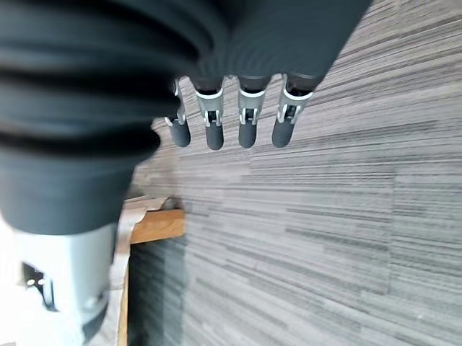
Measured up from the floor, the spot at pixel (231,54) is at 60.4 cm.
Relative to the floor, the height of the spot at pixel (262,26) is 60.4 cm.
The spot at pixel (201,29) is 62.0 cm above the floor.
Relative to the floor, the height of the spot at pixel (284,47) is 59.2 cm.
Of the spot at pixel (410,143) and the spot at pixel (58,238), the spot at pixel (58,238) is higher.
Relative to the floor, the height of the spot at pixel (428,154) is 0.0 cm.
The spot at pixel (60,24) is 64.9 cm above the floor.
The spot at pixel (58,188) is 63.8 cm above the floor.
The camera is 66.1 cm above the floor.
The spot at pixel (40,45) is 65.1 cm above the floor.
